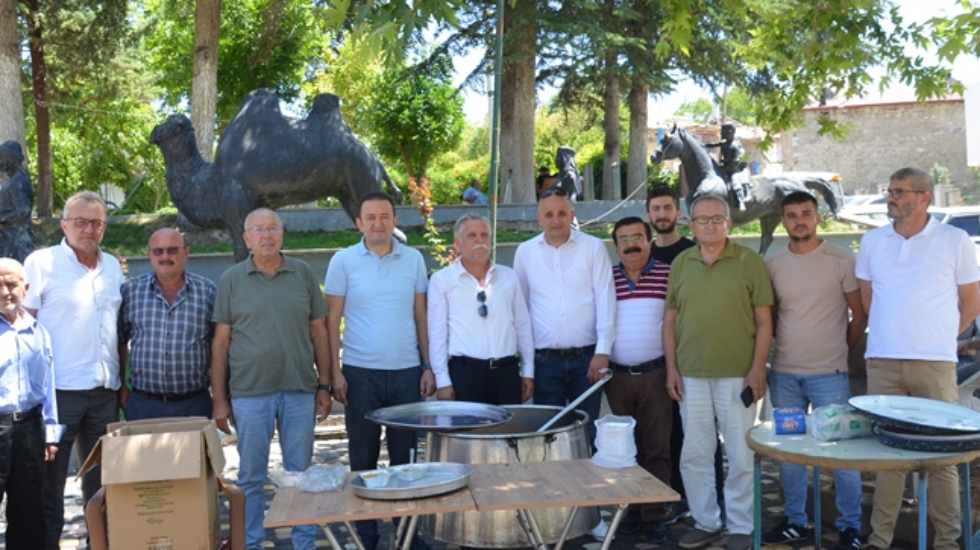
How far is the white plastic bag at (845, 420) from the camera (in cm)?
413.3
